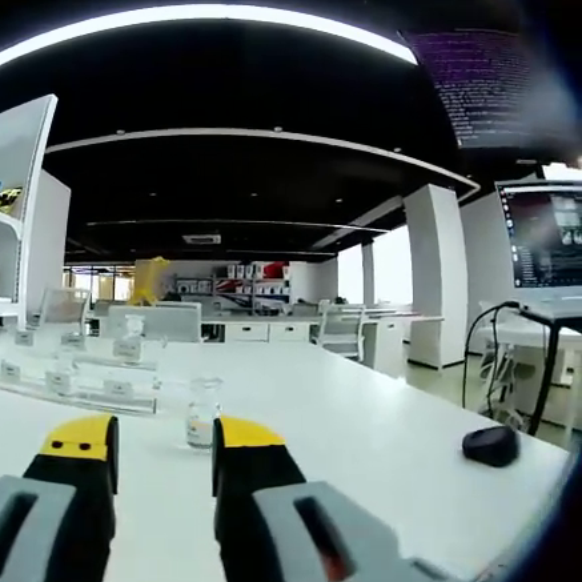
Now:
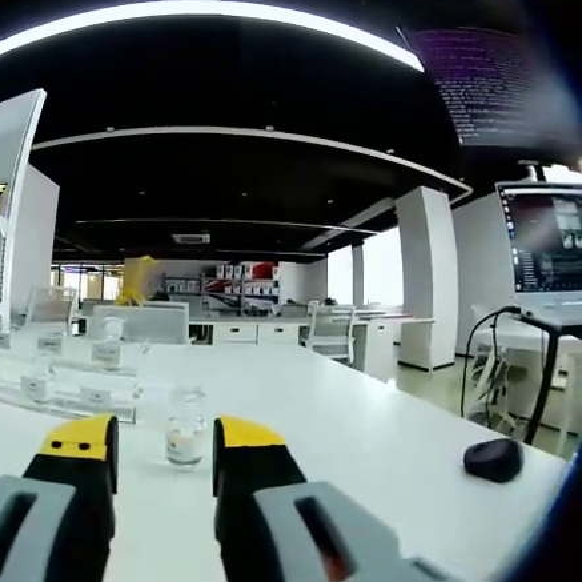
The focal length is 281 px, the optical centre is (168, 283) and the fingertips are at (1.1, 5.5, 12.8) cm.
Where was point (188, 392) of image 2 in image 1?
[207, 380]
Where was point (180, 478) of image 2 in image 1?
[199, 460]
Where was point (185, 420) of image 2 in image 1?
[205, 406]
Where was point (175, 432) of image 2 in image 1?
[195, 417]
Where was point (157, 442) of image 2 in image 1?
[177, 429]
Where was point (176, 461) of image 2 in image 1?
[196, 444]
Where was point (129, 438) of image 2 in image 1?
[150, 427]
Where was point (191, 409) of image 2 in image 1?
[210, 395]
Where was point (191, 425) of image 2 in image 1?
[209, 411]
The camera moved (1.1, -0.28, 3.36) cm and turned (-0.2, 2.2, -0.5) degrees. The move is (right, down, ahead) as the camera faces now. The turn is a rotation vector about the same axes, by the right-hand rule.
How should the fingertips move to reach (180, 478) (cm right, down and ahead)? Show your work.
Same point in image 1: (199, 460)
Lens distortion: too large to triangulate
Depth: about 24.5 cm
Right of the camera: about 1.3 cm
Down from the camera: about 20.8 cm
Offset = (right, down, depth) - fingertips = (1.3, 20.8, 24.5) - (1.1, 5.5, 12.8) = (0.2, 15.3, 11.7) cm
Would closing now pinch that exact spot? no
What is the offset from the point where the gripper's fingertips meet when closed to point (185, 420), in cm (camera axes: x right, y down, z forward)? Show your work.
Same point in image 1: (205, 406)
Lens distortion: too large to triangulate
Depth: about 27.5 cm
Right of the camera: about 1.8 cm
Down from the camera: about 14.7 cm
Offset = (right, down, depth) - fingertips = (1.8, 14.7, 27.5) - (1.1, 5.5, 12.8) = (0.7, 9.2, 14.7) cm
Would closing now pinch that exact spot? no
